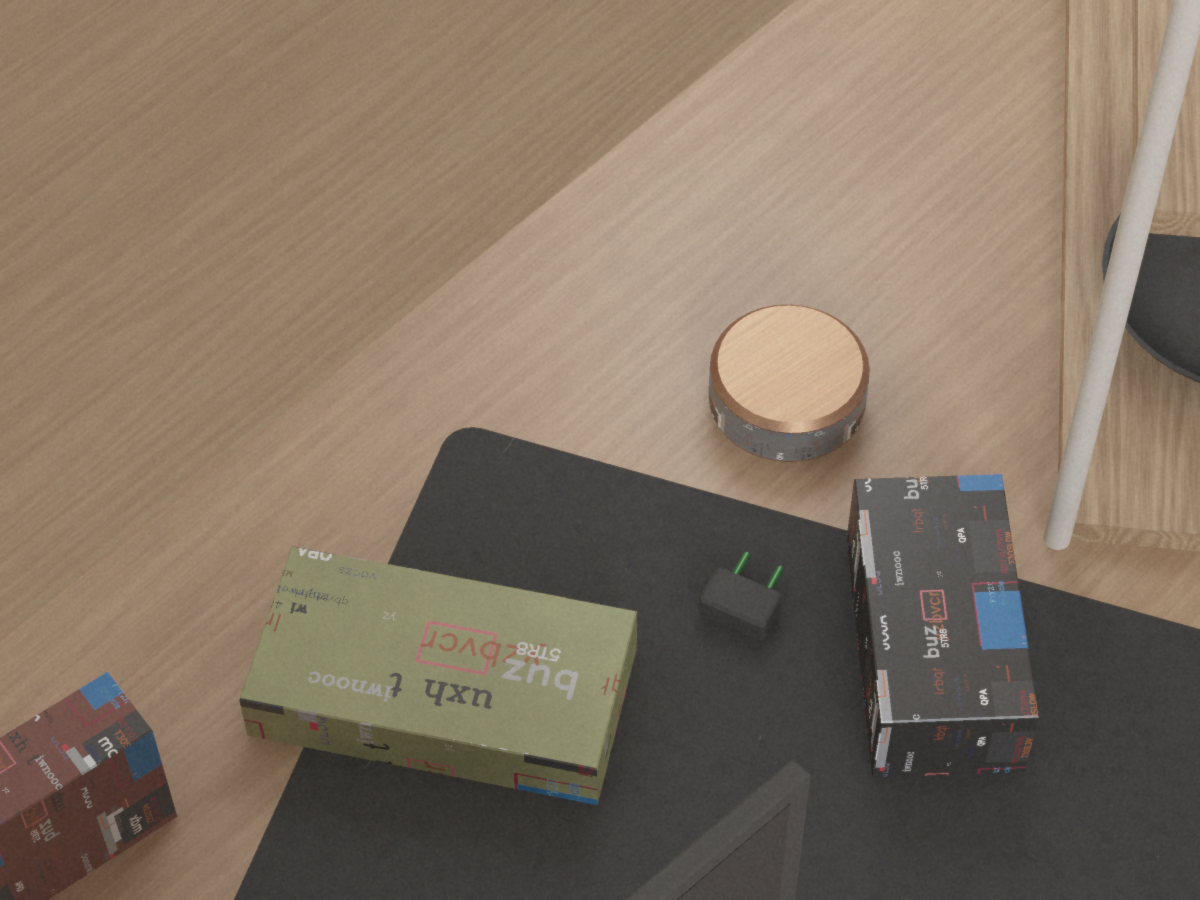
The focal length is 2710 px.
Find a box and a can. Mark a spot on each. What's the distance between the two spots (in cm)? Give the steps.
Box: at (441, 674), depth ≈ 132.8 cm
Can: at (788, 383), depth ≈ 143.1 cm
Gap in the image plane ≈ 22.9 cm
Depth gap = 143.1 − 132.8 = 10.3 cm
Straight-line distance = √(gap in the image plane² + depth gap²) = √(22.9² + 10.3²) = 25.1 cm
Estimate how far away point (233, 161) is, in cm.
280.6
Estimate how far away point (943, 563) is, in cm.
134.1
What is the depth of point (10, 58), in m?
2.890
